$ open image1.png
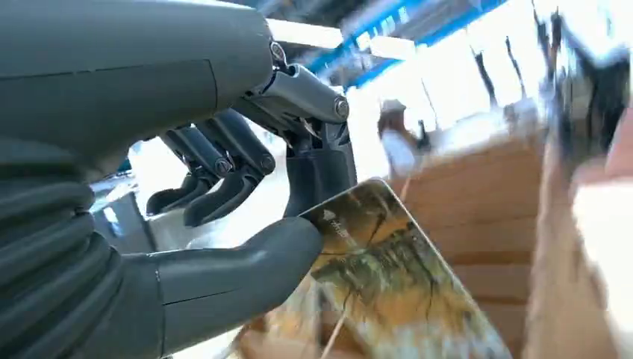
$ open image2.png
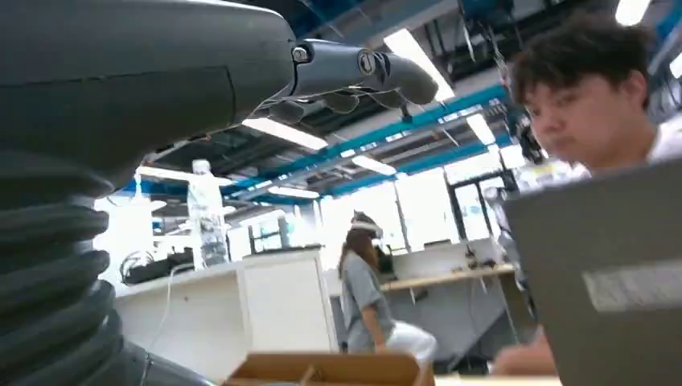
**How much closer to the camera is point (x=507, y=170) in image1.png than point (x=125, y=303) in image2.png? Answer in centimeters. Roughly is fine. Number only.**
73

